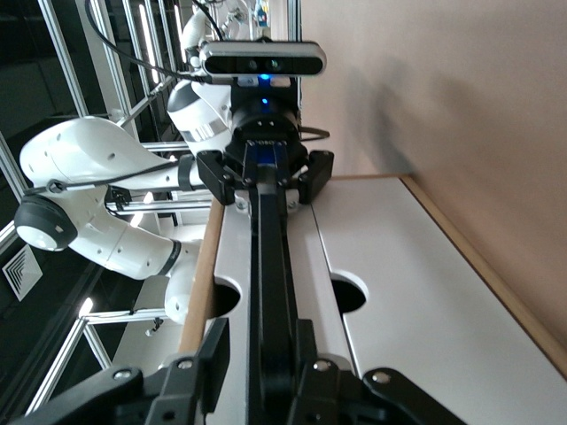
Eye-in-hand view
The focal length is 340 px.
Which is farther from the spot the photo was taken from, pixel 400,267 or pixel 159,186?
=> Pixel 159,186.
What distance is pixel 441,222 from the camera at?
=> 28.8 centimeters.
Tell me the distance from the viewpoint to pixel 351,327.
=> 19.5 centimeters.
